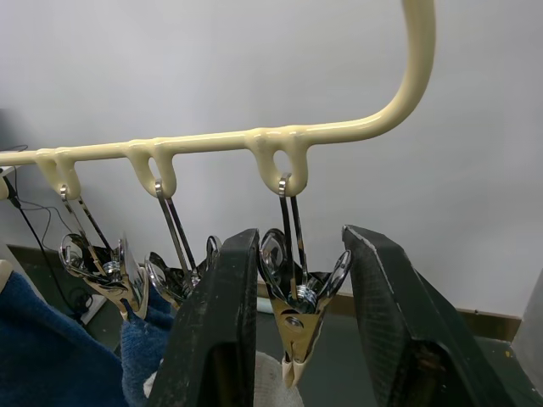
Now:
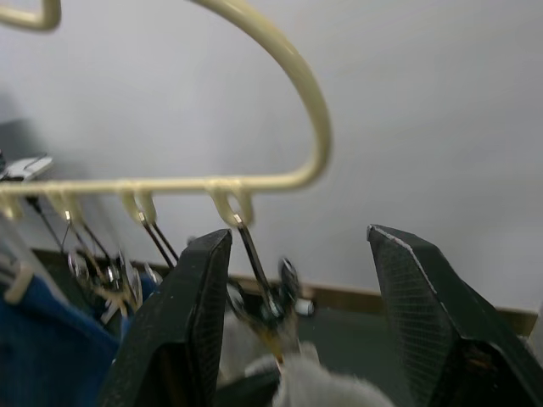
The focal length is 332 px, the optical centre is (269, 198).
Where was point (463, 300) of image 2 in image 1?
on the gripper
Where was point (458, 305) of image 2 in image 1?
on the gripper
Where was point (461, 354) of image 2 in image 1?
on the gripper
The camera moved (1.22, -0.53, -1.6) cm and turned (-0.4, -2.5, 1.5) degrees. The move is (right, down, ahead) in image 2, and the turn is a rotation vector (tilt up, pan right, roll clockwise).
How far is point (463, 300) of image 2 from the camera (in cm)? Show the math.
Match in image 1: it moves with the camera, so can't triangulate
Depth by eye ≈ 6.5 cm
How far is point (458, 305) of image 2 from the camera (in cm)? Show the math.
Match in image 1: it moves with the camera, so can't triangulate
Depth by eye ≈ 6.4 cm
